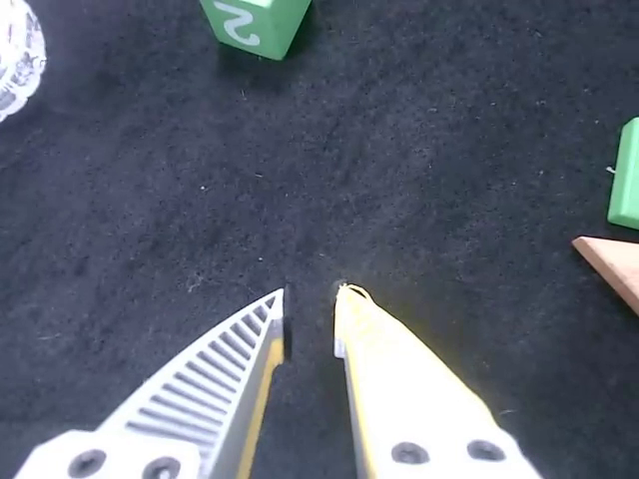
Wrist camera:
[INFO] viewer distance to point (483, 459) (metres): 0.074
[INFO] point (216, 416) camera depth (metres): 0.084
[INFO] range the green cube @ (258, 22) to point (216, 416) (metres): 0.121
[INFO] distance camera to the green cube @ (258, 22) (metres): 0.148
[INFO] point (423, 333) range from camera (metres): 0.141
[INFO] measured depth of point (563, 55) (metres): 0.157
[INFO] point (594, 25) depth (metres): 0.159
